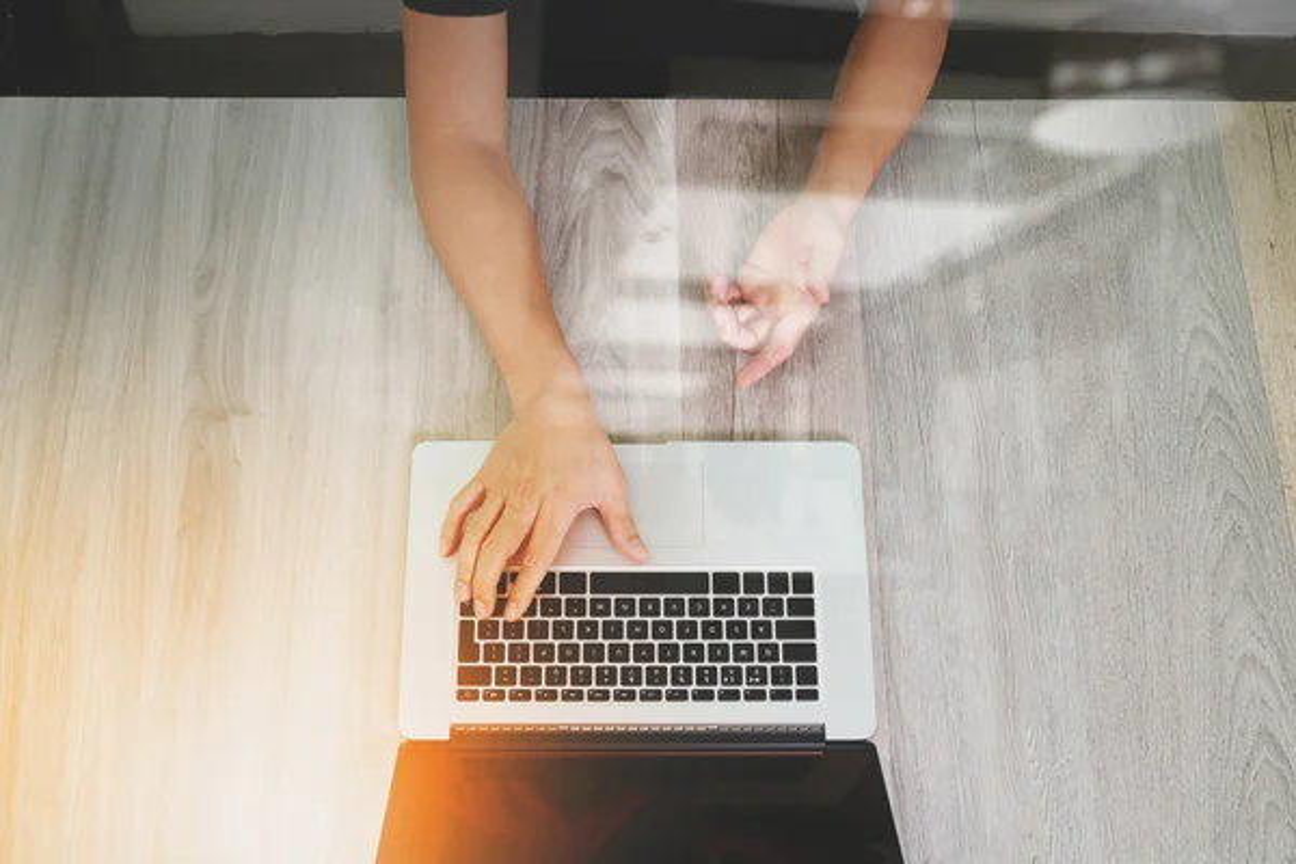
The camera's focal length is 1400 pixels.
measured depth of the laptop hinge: 41.8 inches
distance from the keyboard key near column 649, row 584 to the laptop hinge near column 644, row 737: 4.6 inches
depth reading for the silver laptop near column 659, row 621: 42.8 inches
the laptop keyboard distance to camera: 42.6 inches
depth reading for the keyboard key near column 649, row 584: 43.2 inches
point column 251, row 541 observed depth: 44.1 inches
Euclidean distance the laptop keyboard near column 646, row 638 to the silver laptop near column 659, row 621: 0.7 inches
